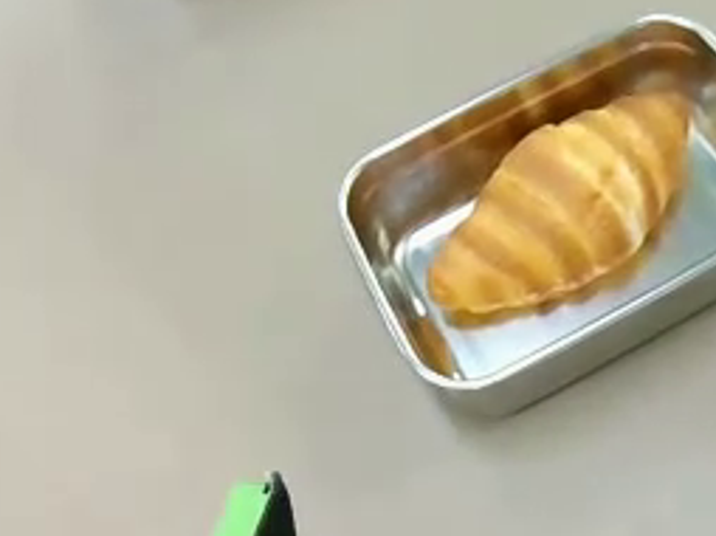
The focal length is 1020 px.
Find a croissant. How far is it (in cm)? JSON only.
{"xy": [573, 198], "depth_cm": 43.6}
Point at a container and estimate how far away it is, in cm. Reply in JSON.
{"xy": [412, 190], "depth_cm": 46.5}
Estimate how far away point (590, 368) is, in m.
0.42
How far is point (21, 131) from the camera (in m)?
0.58
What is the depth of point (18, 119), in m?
0.59
